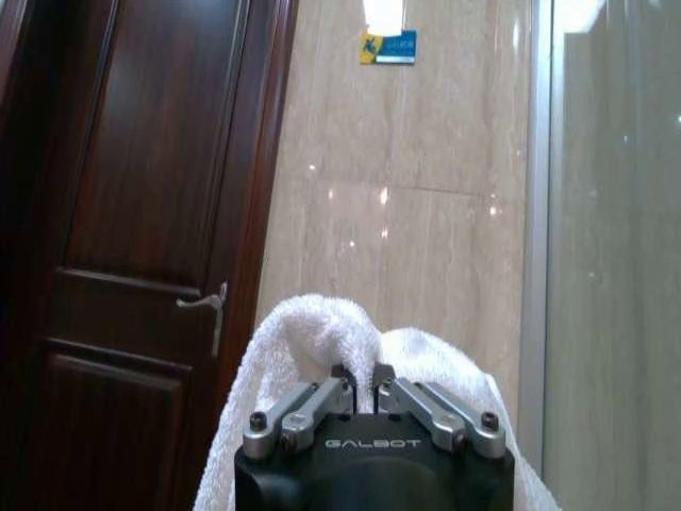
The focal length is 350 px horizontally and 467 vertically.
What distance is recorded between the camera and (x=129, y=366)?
83.1cm

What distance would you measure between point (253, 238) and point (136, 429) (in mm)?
457

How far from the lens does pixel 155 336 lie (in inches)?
32.72

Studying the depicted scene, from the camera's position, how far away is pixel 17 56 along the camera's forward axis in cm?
90.2

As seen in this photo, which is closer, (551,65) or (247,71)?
(551,65)

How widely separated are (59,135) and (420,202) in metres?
1.016

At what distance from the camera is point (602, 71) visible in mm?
649

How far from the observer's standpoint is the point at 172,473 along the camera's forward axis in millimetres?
774

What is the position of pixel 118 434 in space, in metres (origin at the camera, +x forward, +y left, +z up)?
(0.810, 0.535, -0.303)

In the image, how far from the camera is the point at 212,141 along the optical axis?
89.3cm

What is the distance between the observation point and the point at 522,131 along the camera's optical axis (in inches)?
26.39

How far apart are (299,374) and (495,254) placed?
53.4 centimetres

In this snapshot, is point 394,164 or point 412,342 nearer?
point 412,342

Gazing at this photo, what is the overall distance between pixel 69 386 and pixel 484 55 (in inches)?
44.18

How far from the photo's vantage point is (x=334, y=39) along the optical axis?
770 millimetres

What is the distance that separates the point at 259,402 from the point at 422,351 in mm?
106

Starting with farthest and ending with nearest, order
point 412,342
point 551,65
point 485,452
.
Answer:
point 551,65, point 412,342, point 485,452

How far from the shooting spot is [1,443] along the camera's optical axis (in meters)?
0.853

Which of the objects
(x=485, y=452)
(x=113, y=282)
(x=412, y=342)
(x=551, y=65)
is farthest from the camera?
(x=113, y=282)

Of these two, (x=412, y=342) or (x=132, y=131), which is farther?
(x=132, y=131)

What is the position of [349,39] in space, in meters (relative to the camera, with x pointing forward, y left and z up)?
(0.764, -0.009, 0.370)

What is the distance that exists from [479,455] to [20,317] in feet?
3.883

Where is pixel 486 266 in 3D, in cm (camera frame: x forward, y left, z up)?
(64.2, -26.2, -0.5)
